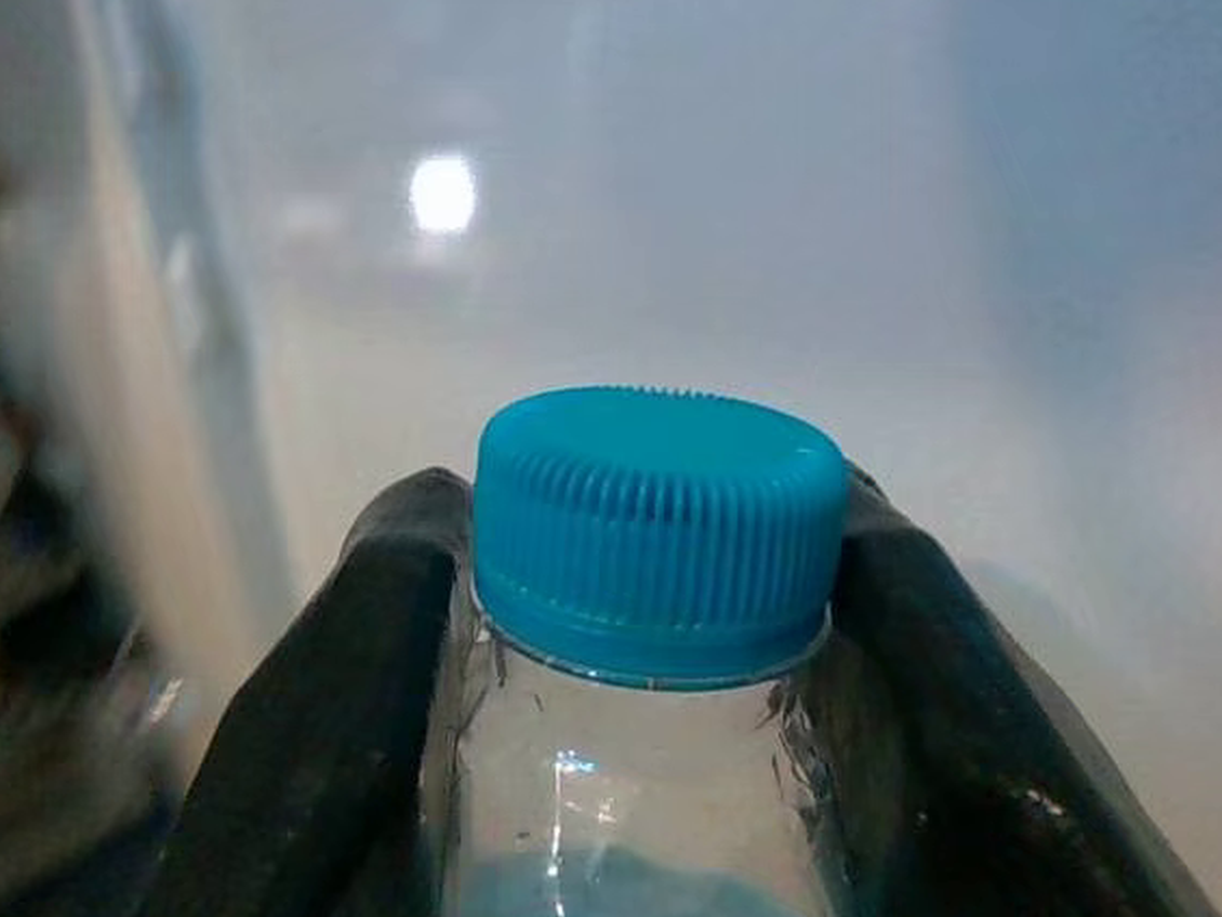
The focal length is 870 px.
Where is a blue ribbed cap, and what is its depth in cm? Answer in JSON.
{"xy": [658, 528], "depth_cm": 6.3}
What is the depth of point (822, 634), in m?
0.07
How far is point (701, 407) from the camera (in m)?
0.08
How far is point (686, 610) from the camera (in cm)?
6.3
